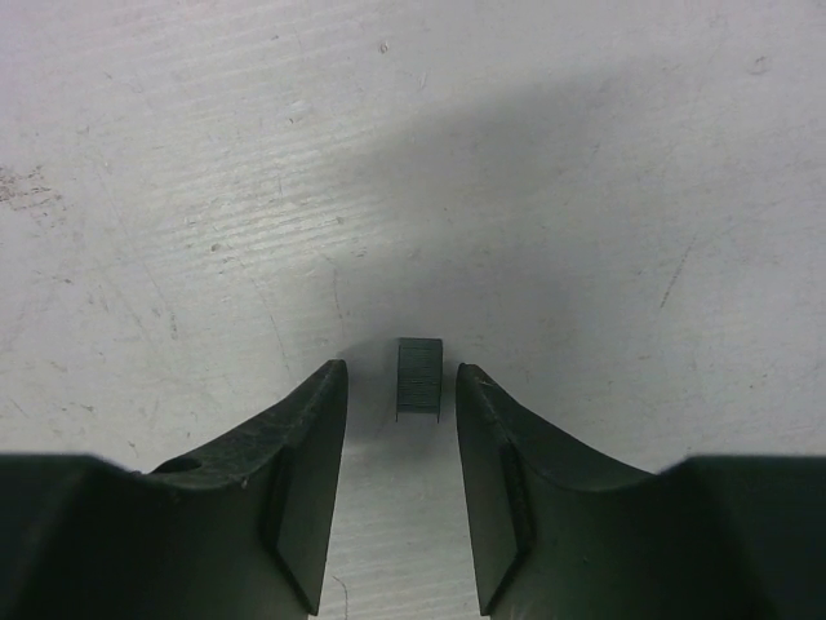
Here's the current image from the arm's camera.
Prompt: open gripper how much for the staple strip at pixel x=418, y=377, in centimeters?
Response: It's about 1.3 cm across.

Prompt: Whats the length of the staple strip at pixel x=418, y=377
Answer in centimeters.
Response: Maybe 2.3 cm.

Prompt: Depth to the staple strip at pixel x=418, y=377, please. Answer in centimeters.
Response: Close to 15.1 cm.

